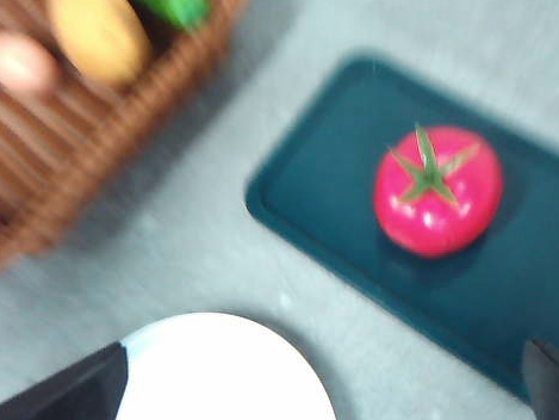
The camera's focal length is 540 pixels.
<question>What distance is the spot at pixel (436,2) from the camera at? Use centimeters. Leave out the unit.</question>
<answer>43.9</answer>
<question>Looking at this photo, what's the depth of the spot at pixel (372,217)? Use centimeters. Leave out the unit.</question>
<answer>38.1</answer>
<question>What's the camera depth reading for the spot at pixel (22,202)? Use centimeters. Leave out the unit.</question>
<answer>44.3</answer>
<question>Quick one: depth of the spot at pixel (401,286)? Use centimeters. Leave out the unit.</question>
<answer>35.7</answer>
<question>Where along the depth axis is the spot at pixel (261,24), counting from the camera? Use centimeters. Leave out the unit.</question>
<answer>46.7</answer>
<question>Tell me the distance from the viewpoint to the spot at pixel (129,240). Use centimeters. Leave out the unit.</question>
<answer>42.0</answer>
<question>does the camera sit more than 100 centimeters from the spot at pixel (106,84)</question>
<answer>nope</answer>
